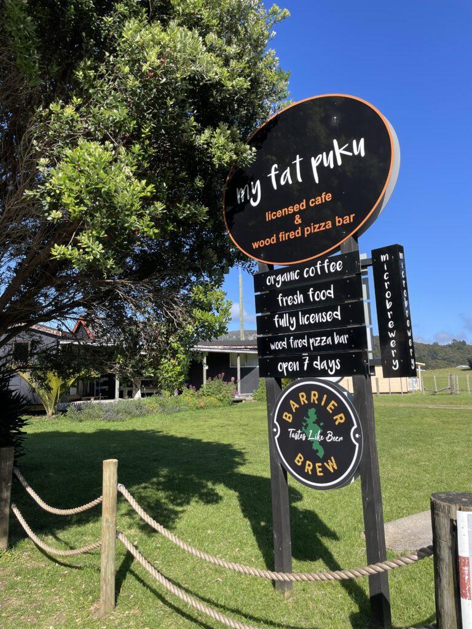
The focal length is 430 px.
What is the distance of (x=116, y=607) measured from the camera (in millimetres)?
4016

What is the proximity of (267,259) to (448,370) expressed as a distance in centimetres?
8239

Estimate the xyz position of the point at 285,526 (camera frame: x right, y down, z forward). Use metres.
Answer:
(0.49, 2.11, 4.26)

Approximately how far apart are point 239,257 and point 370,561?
441 centimetres

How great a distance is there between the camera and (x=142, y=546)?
542cm

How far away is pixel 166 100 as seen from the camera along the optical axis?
4492 millimetres

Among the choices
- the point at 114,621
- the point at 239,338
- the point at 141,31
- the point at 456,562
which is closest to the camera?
the point at 456,562

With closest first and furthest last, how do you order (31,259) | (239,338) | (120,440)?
1. (31,259)
2. (120,440)
3. (239,338)

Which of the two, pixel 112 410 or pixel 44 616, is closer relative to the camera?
pixel 44 616

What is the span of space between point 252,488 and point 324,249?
215 inches

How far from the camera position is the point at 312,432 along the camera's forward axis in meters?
3.99

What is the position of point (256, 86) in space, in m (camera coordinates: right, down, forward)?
(0.27, -2.95, 5.51)

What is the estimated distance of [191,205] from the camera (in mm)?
5160

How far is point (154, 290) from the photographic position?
19.0 ft

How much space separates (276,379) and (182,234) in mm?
2806

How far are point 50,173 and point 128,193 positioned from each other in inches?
52.1

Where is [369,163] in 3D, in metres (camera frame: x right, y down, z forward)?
(1.21, -1.37, 3.85)

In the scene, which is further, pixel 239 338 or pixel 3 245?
pixel 239 338

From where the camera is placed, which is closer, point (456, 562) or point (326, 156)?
point (456, 562)

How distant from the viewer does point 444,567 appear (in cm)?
227

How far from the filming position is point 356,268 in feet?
12.8

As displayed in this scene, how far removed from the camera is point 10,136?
568cm

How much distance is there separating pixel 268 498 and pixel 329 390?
4.31 m
